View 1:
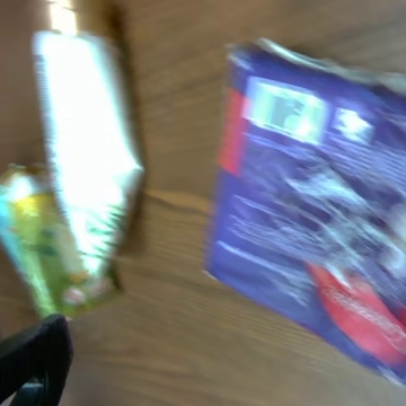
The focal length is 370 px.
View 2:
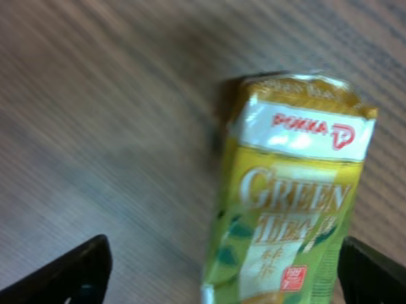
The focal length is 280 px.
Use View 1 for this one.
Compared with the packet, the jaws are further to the right in the image.
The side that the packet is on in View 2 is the right.
